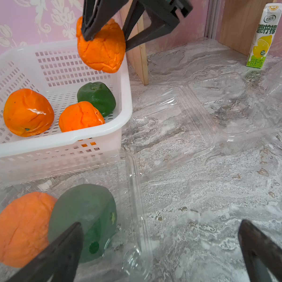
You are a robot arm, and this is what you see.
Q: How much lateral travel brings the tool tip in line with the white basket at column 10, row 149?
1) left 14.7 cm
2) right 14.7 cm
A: 1)
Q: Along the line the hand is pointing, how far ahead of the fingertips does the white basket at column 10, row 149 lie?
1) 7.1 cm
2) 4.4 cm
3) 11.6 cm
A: 1)
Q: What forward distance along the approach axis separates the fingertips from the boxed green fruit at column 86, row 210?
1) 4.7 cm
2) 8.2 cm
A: 1)
